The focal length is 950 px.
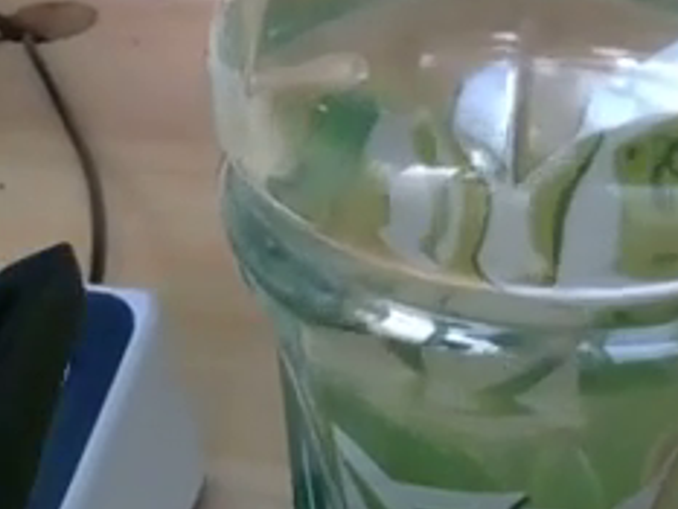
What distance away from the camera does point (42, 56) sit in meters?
0.461

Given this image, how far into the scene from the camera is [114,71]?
449 mm

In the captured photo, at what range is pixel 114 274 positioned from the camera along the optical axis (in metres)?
0.339

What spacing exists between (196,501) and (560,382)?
186 mm

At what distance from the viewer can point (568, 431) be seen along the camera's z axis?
84 mm

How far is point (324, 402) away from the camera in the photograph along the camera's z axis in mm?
93

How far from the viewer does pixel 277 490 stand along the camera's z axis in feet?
0.847

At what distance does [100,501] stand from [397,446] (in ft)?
0.394

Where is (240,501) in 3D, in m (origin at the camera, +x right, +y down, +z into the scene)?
(-0.026, 0.067, 0.257)

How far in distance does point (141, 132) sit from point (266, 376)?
0.157m

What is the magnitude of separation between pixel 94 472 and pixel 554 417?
0.427 feet

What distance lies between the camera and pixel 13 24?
19.20 inches

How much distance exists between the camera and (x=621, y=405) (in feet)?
0.267

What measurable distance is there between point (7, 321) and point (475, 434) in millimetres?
52

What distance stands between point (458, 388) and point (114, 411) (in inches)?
5.20

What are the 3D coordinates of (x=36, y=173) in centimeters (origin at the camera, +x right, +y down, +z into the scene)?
(-11.9, -3.2, 39.0)

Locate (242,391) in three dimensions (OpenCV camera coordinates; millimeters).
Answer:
(-28, 41, 288)

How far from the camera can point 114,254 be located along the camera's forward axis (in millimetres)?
347
